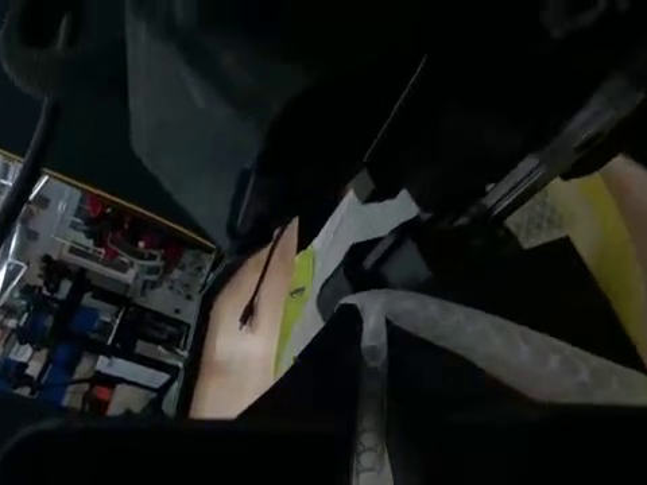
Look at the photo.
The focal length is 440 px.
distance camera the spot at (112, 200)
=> 150.7 cm
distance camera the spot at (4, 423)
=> 280.9 cm
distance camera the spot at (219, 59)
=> 7.0 cm
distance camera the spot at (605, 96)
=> 8.5 cm
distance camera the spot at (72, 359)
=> 347.4 cm
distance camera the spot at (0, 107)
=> 123.9 cm
